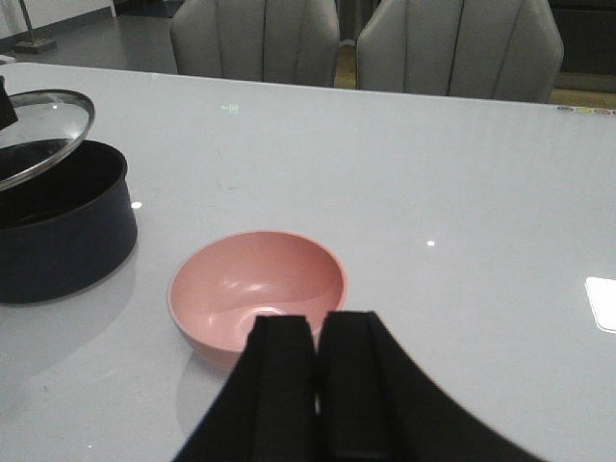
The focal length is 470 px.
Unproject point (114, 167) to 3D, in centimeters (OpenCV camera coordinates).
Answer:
(-19.8, -5.3, 49.3)

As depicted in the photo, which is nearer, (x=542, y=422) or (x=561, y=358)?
(x=542, y=422)

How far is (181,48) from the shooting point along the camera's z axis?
4.301ft

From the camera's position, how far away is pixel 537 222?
523mm

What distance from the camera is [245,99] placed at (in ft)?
2.761

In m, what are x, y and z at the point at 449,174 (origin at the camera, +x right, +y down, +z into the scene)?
(0.185, -0.058, 0.613)

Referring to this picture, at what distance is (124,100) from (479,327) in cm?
70.6

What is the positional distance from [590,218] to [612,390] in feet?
0.793

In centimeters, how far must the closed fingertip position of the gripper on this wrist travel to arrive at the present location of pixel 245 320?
27.9

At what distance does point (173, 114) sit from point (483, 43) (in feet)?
2.560

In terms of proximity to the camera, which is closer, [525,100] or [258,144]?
[258,144]

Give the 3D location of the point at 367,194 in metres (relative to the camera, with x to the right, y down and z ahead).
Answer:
(0.075, -0.030, 0.574)

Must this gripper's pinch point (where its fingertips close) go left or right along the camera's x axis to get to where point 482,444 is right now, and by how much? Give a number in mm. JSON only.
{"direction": "right", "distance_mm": 22}

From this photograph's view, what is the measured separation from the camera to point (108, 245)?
17.09 inches

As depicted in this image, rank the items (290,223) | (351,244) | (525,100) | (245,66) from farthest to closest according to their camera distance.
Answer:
(245,66) → (525,100) → (290,223) → (351,244)

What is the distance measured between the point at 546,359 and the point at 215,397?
253 millimetres

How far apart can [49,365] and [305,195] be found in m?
0.317

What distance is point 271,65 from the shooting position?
4.478ft

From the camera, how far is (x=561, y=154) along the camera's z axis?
25.89 inches

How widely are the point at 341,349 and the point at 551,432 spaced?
29.8 centimetres

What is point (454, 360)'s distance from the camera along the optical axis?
0.369 meters

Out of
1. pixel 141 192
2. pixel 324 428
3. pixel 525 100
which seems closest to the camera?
pixel 324 428

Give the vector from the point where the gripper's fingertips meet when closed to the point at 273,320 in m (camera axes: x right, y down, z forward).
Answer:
(-0.010, -0.009, -0.010)

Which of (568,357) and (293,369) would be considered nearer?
(293,369)

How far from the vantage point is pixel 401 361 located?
9.0 cm

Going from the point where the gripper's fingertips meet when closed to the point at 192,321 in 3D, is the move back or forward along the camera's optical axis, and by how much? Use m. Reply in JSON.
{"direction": "forward", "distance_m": 0.242}

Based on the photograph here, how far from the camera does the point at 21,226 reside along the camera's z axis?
369 mm
